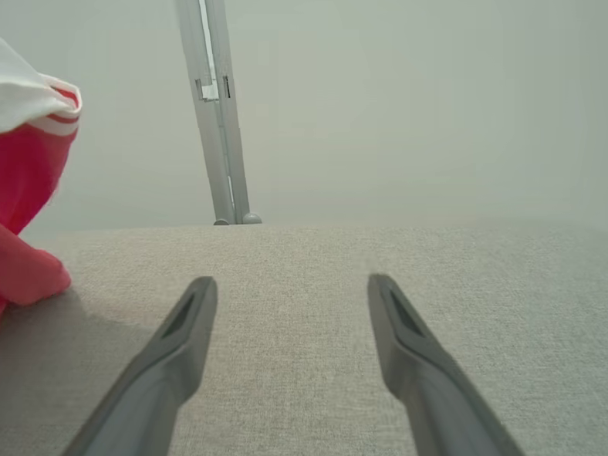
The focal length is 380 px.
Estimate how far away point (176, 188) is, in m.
0.703
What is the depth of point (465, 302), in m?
0.296
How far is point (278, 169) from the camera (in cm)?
67.8
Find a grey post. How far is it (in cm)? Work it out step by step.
Pixel: (217, 103)
Opposite edges: (193, 105), (235, 98)
Apparent span = √((235 - 193)² + (105 - 98)²) = 43 px
Actual span ≈ 7.0 cm
Depth = focal length × actual span / apparent span = 380 × 7.0 / 43 = 61.9 cm
